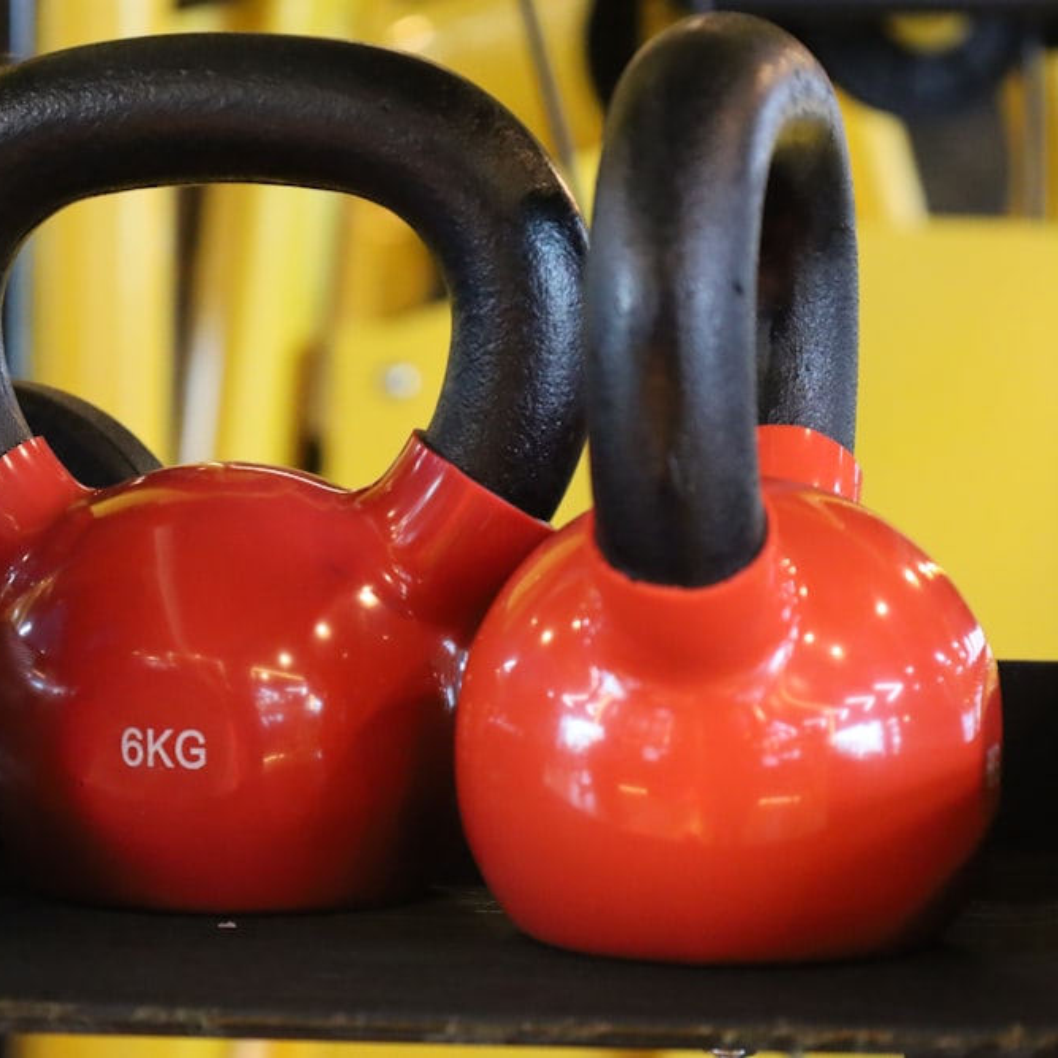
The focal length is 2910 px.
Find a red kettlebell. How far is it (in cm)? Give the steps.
Pixel: (724, 579)
Opposite edges: (724, 15), (730, 960)
Size in pixels = √((730 - 724)² + (960 - 15)²) = 945 px
Actual size ≈ 19.5 cm
Distance = focal length × actual size / size in pixels = 2910 × 19.5 / 945 = 60.0 cm
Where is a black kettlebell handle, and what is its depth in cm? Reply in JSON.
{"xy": [232, 141], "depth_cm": 70.4}
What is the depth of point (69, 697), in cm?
67.4
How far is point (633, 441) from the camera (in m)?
0.56
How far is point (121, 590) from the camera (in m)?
0.68
